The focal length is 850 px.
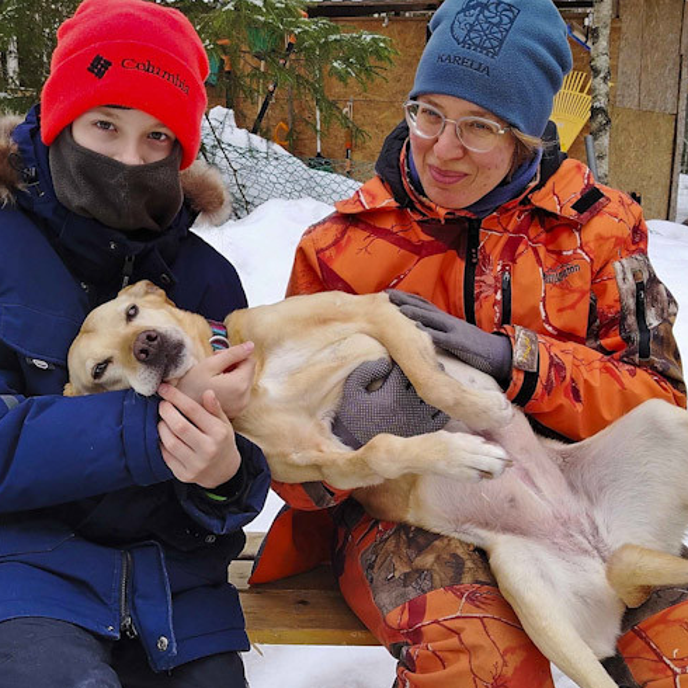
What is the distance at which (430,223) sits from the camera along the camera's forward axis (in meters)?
2.22

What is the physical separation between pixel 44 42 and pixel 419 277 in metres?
4.67

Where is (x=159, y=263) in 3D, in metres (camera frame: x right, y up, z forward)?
(-0.46, 0.20, 2.13)

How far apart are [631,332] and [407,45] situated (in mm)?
9706

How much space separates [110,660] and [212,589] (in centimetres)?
26

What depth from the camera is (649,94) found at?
11975mm

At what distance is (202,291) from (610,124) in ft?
28.5

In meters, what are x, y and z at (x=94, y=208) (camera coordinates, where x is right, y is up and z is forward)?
(-0.56, 0.31, 1.93)

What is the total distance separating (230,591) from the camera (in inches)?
79.4

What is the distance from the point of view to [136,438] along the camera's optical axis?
171cm

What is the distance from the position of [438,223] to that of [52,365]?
1014 millimetres

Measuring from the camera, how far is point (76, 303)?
2.00 metres

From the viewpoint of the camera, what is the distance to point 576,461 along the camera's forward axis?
214 centimetres

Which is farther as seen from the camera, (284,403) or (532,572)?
(284,403)

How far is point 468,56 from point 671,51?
12.0m

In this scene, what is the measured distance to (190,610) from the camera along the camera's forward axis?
1.91m

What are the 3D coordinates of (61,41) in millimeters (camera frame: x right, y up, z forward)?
(-675, 724, 2035)

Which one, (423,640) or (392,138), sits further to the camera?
(392,138)

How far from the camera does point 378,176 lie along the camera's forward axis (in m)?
2.27

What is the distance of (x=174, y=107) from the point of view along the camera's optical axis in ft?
6.56
